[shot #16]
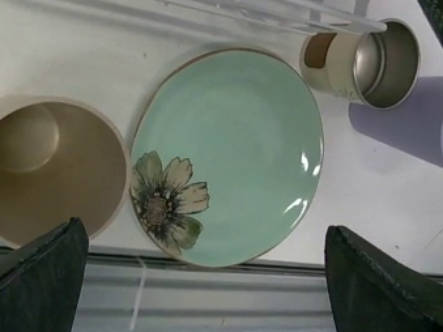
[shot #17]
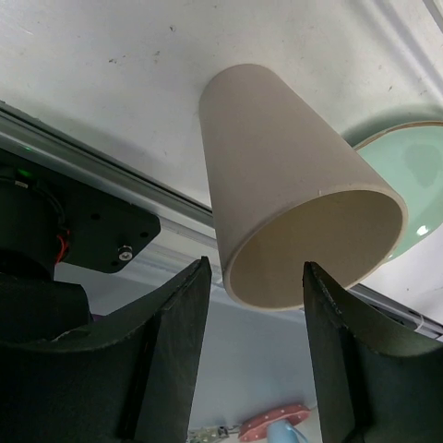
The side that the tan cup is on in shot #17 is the right.
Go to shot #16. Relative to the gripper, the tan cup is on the left.
